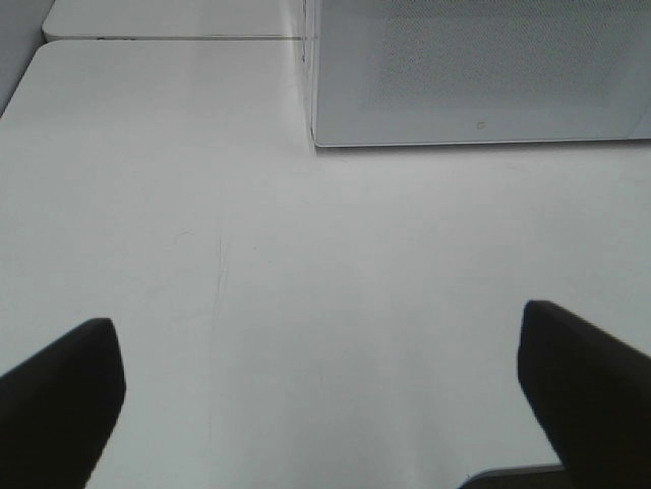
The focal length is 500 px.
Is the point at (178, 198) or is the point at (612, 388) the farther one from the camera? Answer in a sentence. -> Of the point at (178, 198) and the point at (612, 388), the one farther from the camera is the point at (178, 198).
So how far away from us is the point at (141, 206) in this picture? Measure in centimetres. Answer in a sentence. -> Seen from the camera, the point at (141, 206) lies at a depth of 48.0 cm.
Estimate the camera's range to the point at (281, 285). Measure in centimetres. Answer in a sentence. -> The range from the camera to the point at (281, 285) is 42.6 cm.
